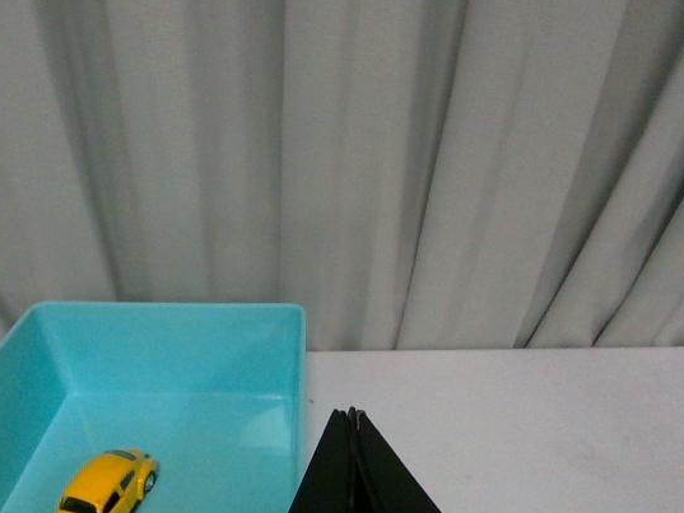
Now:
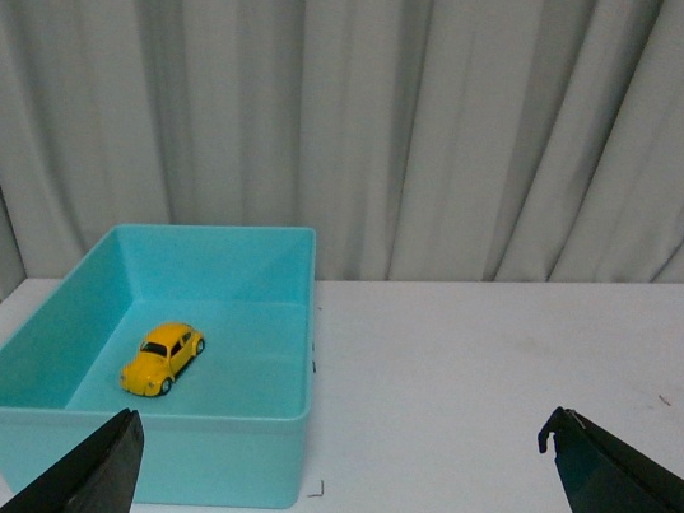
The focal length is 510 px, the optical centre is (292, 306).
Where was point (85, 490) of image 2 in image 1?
on the gripper
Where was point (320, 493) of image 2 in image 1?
out of view
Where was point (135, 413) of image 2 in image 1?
on the gripper
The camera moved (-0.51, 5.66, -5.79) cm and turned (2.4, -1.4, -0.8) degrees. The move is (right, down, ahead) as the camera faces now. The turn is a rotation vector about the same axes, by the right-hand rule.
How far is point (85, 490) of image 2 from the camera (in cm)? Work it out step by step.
Match in image 1: it moves with the camera, so can't triangulate
Estimated depth ≈ 7.8 cm
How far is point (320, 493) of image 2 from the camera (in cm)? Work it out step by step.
Match in image 1: out of view, so can't triangulate
Estimated depth ≈ 39.9 cm
